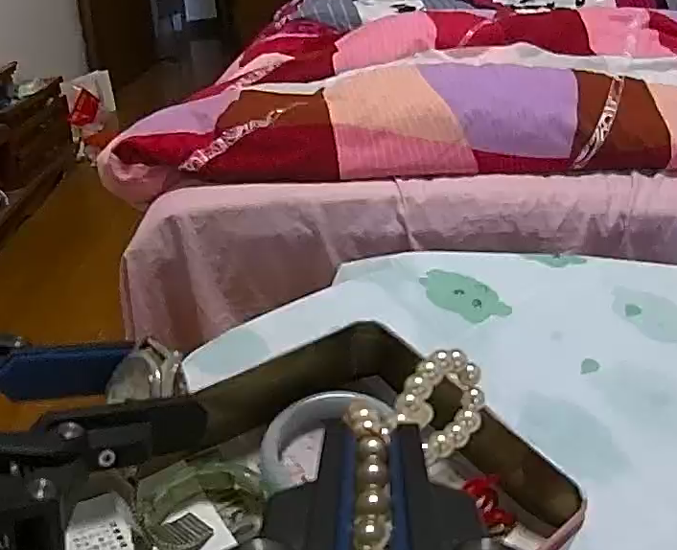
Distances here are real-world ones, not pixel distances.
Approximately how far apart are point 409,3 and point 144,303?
1179mm

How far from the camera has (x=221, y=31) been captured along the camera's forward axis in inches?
175.38

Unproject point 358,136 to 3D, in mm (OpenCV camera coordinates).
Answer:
(29, -209, 873)

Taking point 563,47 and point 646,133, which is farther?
point 563,47

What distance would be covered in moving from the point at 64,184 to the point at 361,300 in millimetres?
2208

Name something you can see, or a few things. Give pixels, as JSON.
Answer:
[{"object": "pearl necklace", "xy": [426, 406]}]

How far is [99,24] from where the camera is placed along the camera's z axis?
3.050 meters

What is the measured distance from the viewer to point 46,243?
1817 millimetres

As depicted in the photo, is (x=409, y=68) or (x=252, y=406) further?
(x=409, y=68)

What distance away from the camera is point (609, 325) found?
1.128 ft

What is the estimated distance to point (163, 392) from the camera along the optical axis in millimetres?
182

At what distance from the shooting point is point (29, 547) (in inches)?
4.10

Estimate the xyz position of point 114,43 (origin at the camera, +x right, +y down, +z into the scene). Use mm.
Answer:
(-1401, -1443, 3279)

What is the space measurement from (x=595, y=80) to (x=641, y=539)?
882 mm

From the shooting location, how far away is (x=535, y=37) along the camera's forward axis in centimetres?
107.3

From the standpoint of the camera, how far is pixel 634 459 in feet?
0.855

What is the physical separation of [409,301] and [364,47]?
33.90 inches

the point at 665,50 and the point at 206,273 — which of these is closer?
the point at 206,273
